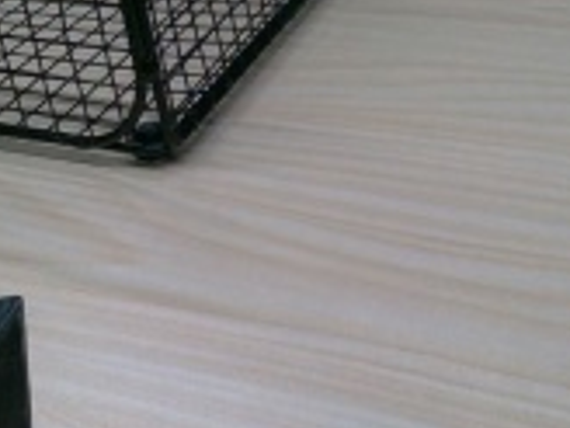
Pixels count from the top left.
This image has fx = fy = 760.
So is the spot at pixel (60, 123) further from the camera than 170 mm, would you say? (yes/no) Yes.
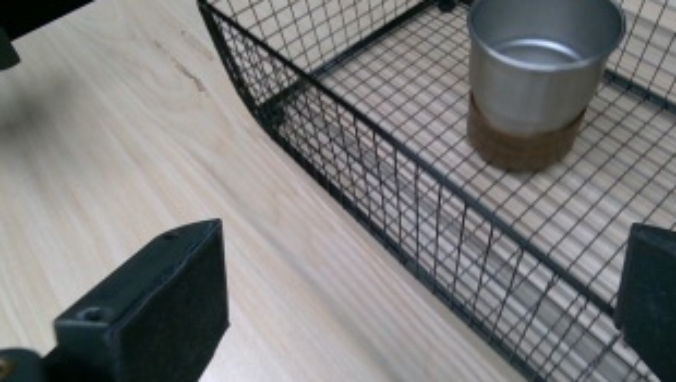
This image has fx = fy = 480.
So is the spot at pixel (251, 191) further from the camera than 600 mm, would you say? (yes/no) No.
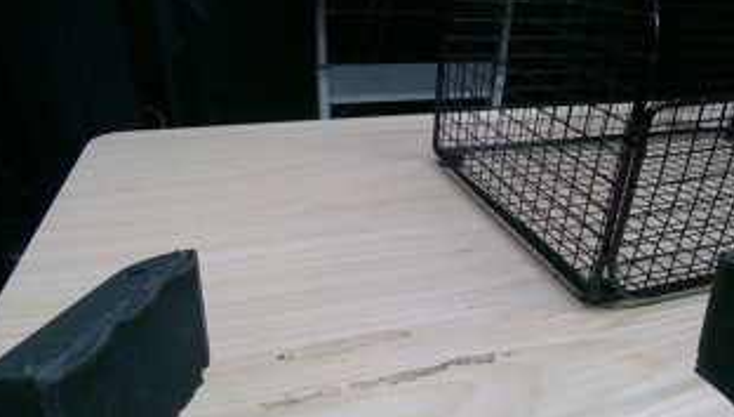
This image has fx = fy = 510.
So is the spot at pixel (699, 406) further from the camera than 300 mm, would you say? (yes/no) No.
